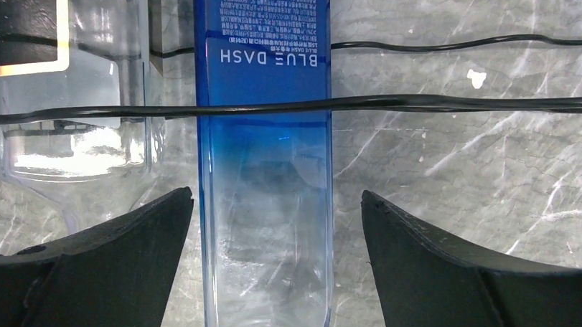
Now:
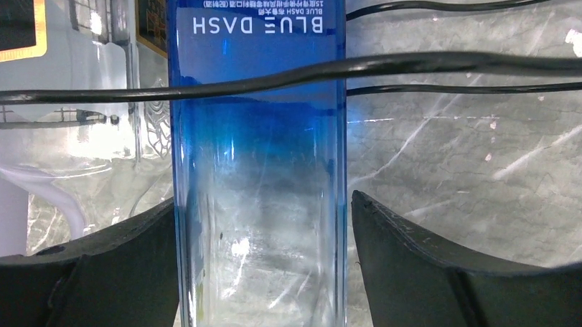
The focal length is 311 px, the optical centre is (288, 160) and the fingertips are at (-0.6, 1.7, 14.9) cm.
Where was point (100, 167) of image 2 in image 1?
[105, 172]
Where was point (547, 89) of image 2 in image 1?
[459, 110]
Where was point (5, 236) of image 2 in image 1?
out of view
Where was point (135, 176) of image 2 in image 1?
[136, 181]
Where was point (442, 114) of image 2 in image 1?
[388, 126]
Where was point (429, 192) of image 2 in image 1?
[380, 187]
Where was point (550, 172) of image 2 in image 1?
[461, 169]
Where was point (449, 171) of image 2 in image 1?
[394, 170]
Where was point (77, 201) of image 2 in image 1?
[75, 204]
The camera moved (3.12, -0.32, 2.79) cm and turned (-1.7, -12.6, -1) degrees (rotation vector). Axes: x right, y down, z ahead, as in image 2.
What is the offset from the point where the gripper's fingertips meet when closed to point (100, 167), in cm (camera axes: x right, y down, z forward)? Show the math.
Same point in image 1: (105, 172)
Lens distortion: small
With the camera's turn undone = (105, 172) rotated by (1.7, 12.6, 1) degrees = (188, 160)
Shift in x = 188 - 100 = 88 px
Pixels from centre = 188 - 288 = -100 px
Depth = (focal length * move right - pixels from centre * move ahead) / shift = (311 * 3.12 - (-100) * 2.79) / 88 = (970.32 - (-279)) / 88 = 1249.32 / 88 = 14.2 cm
Right of the camera = (x - centre x) * depth / focal length = (100 - 288) * 14.2 / 311 = -8.6 cm
Down from the camera = (y - centre y) * depth / focal length = (167 - 160) * 14.2 / 311 = 0.3 cm
Offset = (right, down, depth) - fingertips = (-8.6, 0.3, 14.2) - (-0.6, 1.7, 14.9) = (-8.0, -1.4, -0.7) cm
Between the fingers? no
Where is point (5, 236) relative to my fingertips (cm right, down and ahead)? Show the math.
Same point in image 1: out of view, so can't triangulate
Depth ≈ 25.1 cm
Right of the camera ≈ -23.2 cm
Down from the camera ≈ 6.2 cm
Offset = (right, down, depth) - fingertips = (-23.2, 6.2, 25.1) - (-0.6, 1.7, 14.9) = (-22.6, 4.5, 10.2) cm
Between the fingers? no
